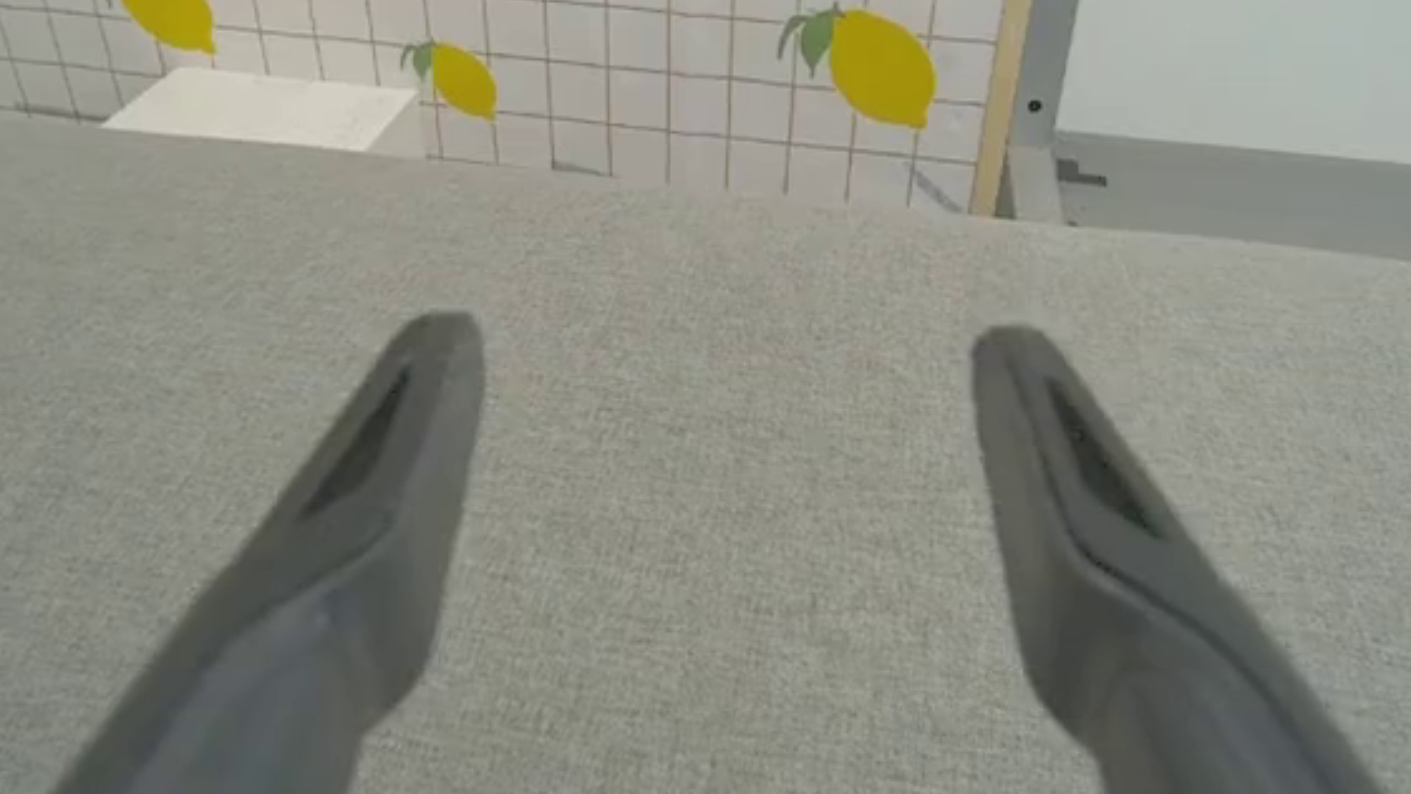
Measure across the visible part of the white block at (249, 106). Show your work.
Real size ≈ 23.3 cm
Opposite edges: (139, 96), (418, 122)
Apparent size = √((418 - 139)² + (122 - 96)²) = 280 px
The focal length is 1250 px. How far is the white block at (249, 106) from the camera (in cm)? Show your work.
Depth = focal length × real size / apparent size = 1250 × 23.3 / 280 = 104.0 cm
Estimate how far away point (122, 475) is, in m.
0.312
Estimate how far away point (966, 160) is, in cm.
94.6
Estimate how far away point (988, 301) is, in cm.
39.7
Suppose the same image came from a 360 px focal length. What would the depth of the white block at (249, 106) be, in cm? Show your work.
Depth = focal length × real size / apparent size = 360 × 23.3 / 280 = 30.0 cm
